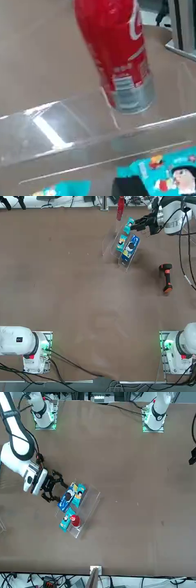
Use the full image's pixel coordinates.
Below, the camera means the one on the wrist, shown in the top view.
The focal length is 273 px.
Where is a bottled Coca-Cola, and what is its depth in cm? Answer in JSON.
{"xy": [111, 20], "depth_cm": 20.7}
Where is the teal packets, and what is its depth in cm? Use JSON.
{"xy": [192, 175], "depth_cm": 23.8}
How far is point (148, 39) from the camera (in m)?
0.591
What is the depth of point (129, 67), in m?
0.237
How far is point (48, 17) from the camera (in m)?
0.818
